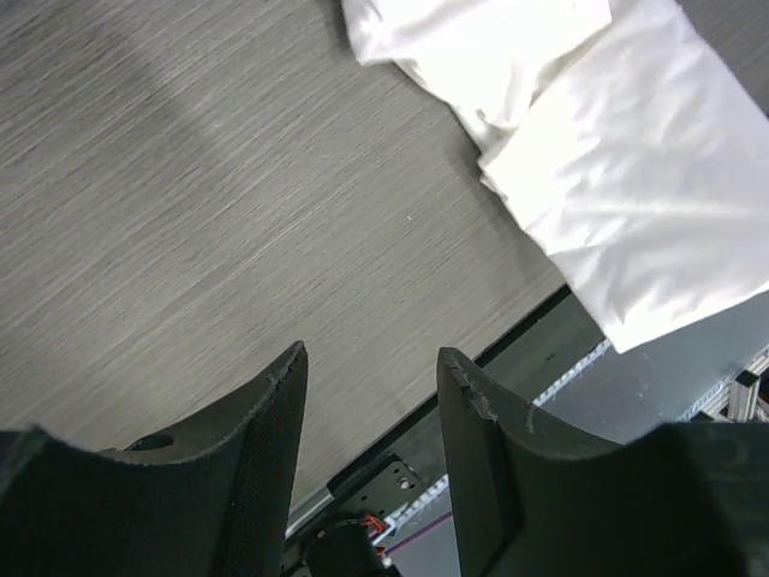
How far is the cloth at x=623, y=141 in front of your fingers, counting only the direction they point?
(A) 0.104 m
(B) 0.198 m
(B)
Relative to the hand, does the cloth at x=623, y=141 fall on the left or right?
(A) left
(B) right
(B)
